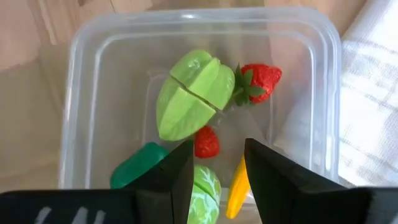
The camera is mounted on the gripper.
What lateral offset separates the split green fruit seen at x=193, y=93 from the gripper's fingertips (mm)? 17 mm to the left
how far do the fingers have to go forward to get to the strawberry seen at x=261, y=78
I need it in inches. About 2.1 in
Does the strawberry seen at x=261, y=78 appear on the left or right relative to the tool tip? Right
